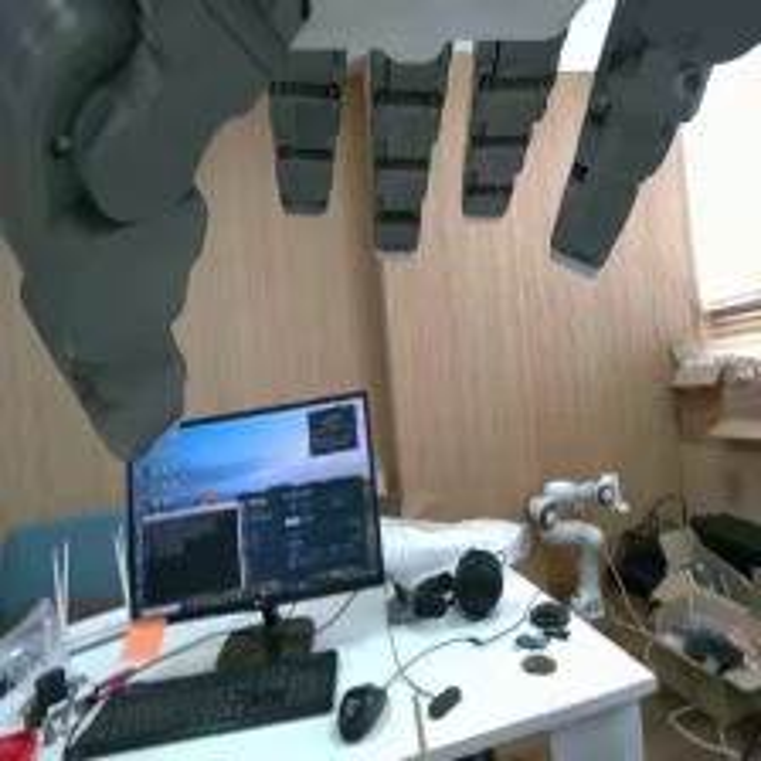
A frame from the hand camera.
Would cropping away the left half of this picture keep the monitor in view?
Answer: no
If each object's y is its pixel distance from the top edge of the image, which is farther from zero, the mouse or the headset?
Answer: the mouse
To hide the monitor, which half of the photo should you cover, the right or left?
Answer: left
